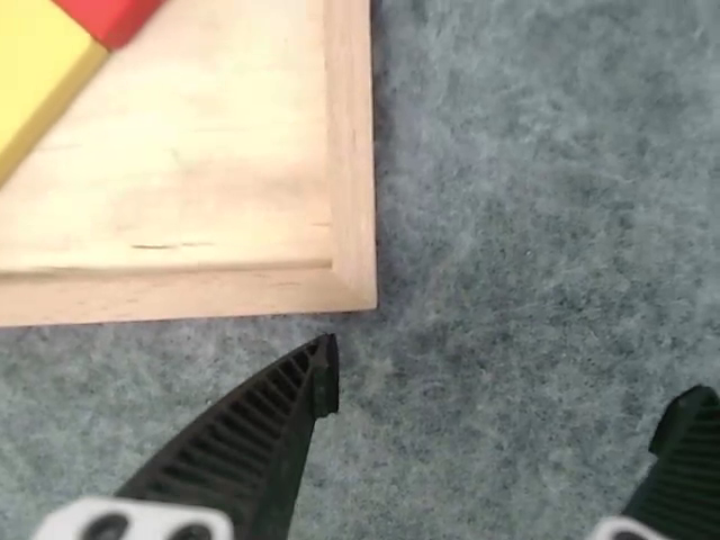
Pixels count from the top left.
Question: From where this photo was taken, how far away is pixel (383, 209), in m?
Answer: 0.130

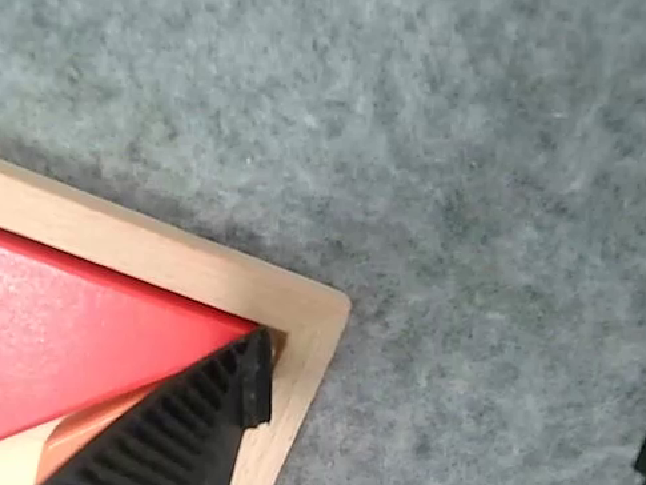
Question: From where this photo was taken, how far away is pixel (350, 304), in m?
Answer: 0.128

